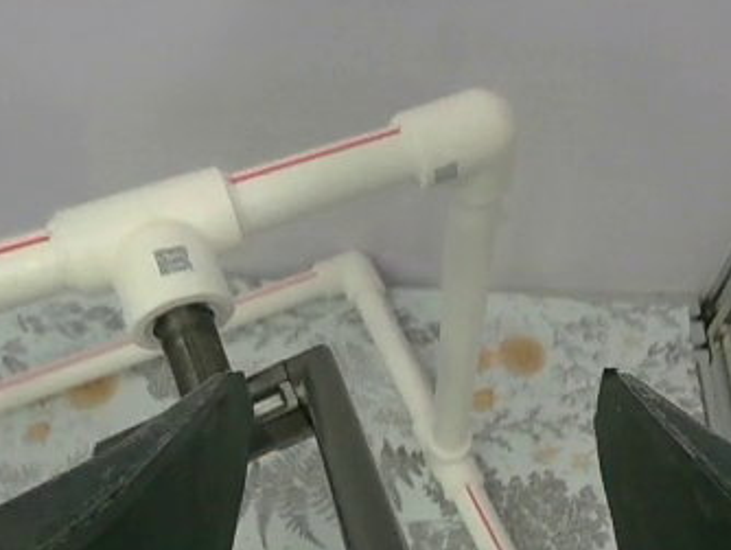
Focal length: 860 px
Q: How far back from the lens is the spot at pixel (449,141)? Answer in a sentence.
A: The distance from the camera to the spot at pixel (449,141) is 34 cm.
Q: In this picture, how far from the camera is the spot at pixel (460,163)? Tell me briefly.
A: The spot at pixel (460,163) sits 34 cm from the camera.
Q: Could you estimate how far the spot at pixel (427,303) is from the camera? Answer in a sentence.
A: The camera is separated from the spot at pixel (427,303) by 76 cm.
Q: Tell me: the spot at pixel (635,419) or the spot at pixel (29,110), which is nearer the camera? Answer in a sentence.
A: Comparing how far the spot at pixel (635,419) and the spot at pixel (29,110) are from the camera, the nearer is the spot at pixel (635,419).
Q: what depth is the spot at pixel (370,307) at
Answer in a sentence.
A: The estimated depth of the spot at pixel (370,307) from the camera is 73 cm.
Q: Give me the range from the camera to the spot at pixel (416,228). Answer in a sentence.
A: The scene depth at the spot at pixel (416,228) is 73 cm.
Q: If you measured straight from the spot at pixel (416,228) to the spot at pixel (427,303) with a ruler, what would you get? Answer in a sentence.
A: The segment joining the spot at pixel (416,228) and the spot at pixel (427,303) has a length of 7 cm.
